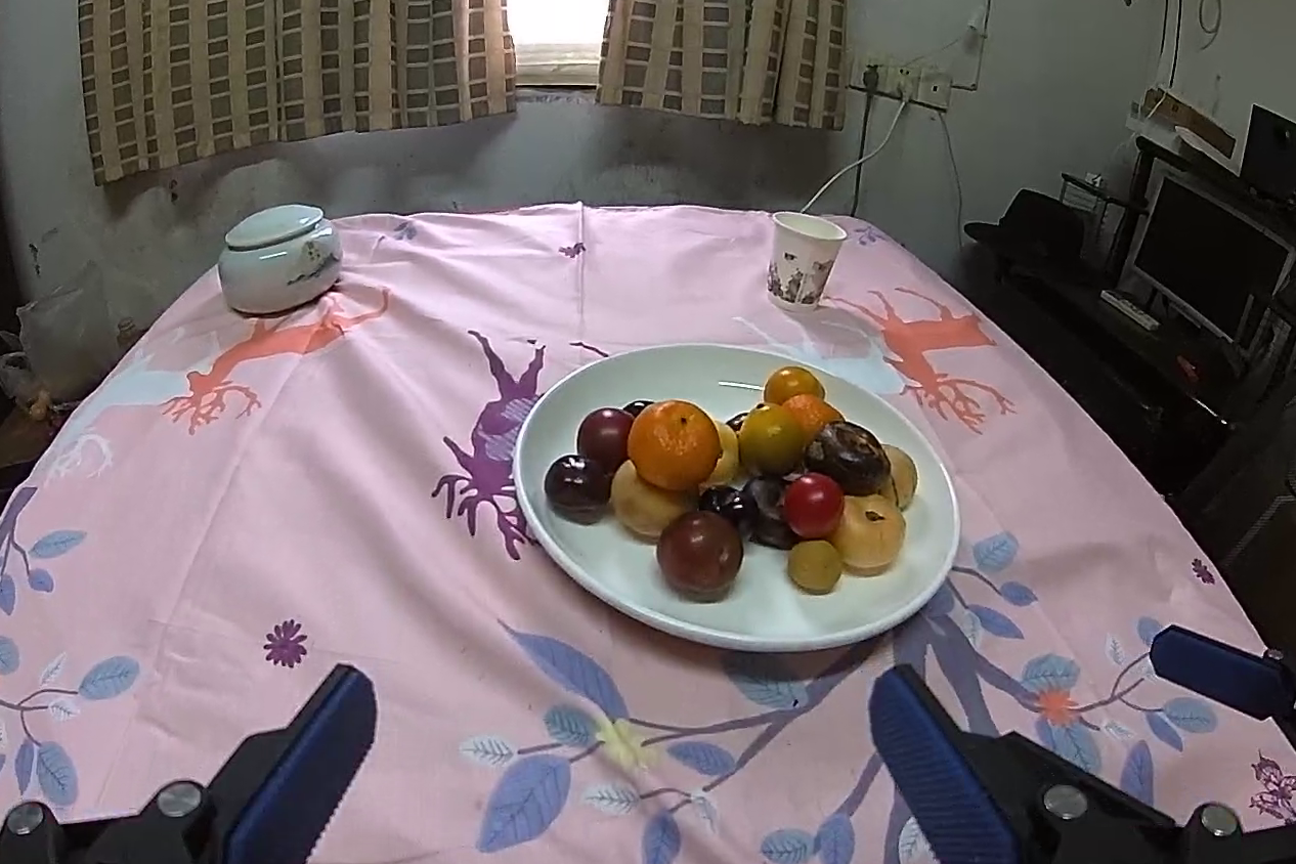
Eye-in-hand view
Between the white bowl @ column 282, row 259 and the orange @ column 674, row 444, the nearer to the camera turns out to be the orange.
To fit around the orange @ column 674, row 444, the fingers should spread five centimetres.
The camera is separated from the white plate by thirty centimetres.
